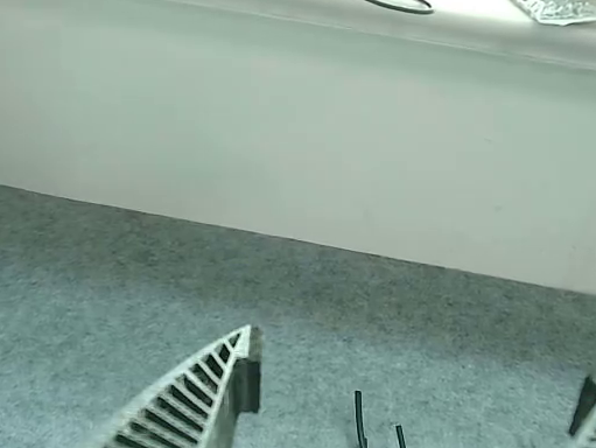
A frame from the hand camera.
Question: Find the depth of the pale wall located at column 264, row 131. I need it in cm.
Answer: 48.1 cm.

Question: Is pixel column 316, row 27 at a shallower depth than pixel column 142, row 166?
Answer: Yes.

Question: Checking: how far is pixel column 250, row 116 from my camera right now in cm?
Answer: 47.3 cm.

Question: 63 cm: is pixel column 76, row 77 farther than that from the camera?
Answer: No.

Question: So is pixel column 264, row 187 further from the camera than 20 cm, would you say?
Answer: Yes.

